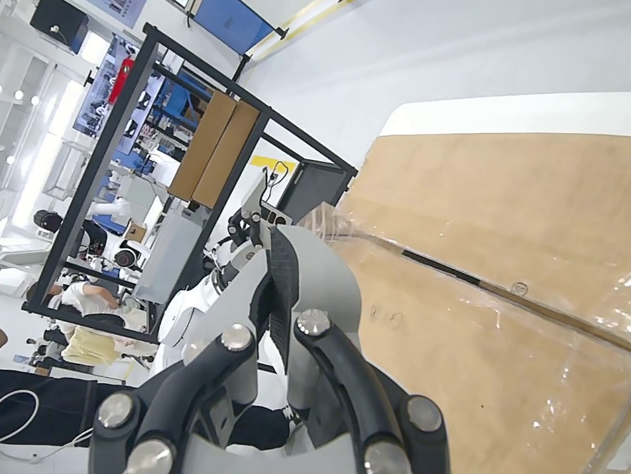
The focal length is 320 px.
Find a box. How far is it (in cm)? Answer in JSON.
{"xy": [219, 114], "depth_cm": 82.6}
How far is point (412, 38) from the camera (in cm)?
144.2
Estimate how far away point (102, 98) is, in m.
3.198
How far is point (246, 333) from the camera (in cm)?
8.3
